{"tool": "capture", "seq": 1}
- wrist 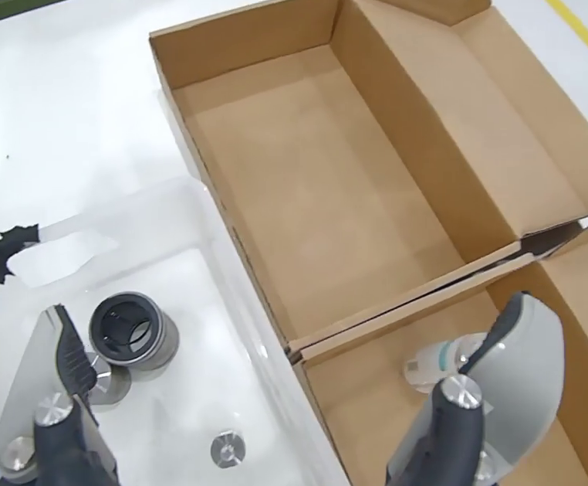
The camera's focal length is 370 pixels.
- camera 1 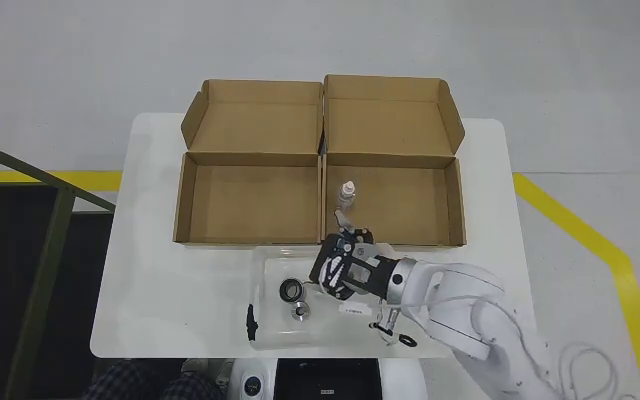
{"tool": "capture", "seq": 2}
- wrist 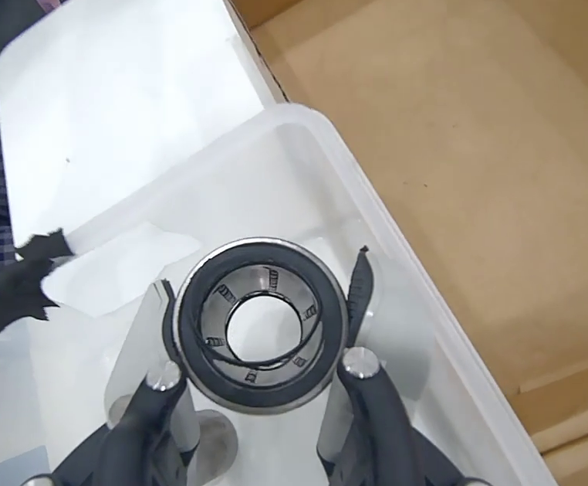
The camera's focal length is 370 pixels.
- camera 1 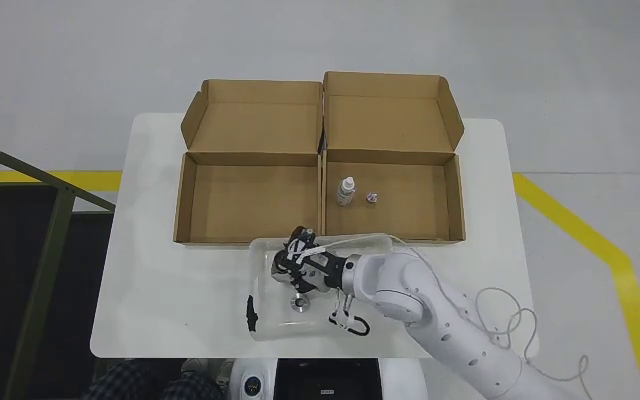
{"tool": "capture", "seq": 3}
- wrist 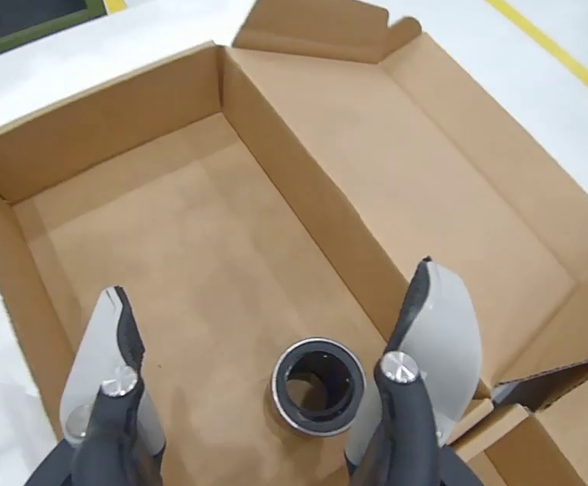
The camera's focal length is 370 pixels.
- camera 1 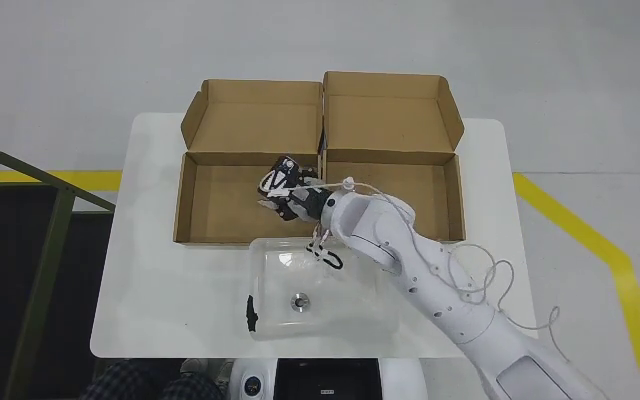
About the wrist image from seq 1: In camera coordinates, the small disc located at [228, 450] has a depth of 11.3 inches.
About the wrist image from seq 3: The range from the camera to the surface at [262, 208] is 12.5 inches.
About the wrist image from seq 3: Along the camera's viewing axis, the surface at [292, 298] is 11.2 inches out.
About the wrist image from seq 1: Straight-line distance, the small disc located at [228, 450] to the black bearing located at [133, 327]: 5.1 inches.
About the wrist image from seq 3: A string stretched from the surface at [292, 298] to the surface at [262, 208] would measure 3.3 inches.
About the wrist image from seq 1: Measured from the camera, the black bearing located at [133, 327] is 10.5 inches away.
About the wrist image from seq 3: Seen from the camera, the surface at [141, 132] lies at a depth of 12.7 inches.
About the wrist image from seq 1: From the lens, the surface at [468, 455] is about 2.7 inches away.
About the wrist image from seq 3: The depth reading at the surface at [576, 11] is 68.6 inches.
